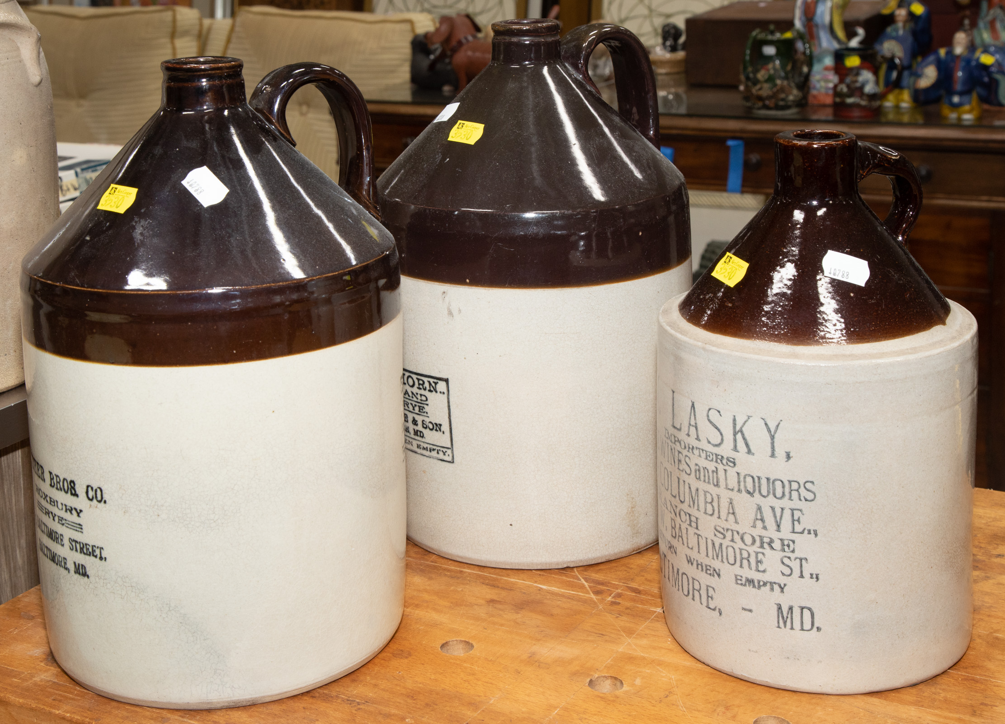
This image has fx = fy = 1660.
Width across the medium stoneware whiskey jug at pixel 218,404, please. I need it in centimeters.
approximately 26.4 cm
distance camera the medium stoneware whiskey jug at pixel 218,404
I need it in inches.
approximately 46.3 in
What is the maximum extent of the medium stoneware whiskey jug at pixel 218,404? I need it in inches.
approximately 18.2 in
